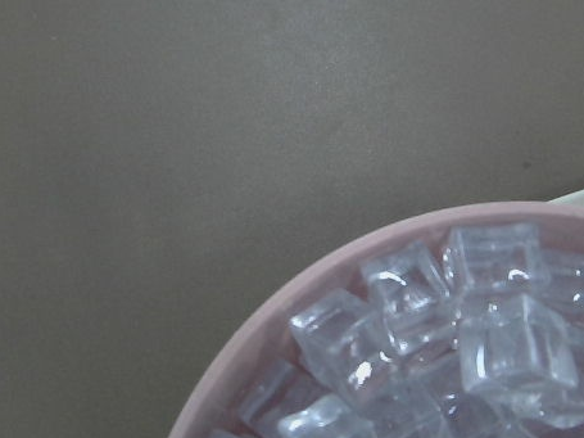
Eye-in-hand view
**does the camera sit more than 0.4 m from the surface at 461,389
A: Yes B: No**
B: No

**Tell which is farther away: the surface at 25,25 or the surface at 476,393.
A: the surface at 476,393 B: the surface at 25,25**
B: the surface at 25,25

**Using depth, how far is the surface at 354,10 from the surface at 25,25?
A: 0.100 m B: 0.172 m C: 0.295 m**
B: 0.172 m

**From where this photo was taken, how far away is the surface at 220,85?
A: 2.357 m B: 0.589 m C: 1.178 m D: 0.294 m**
D: 0.294 m

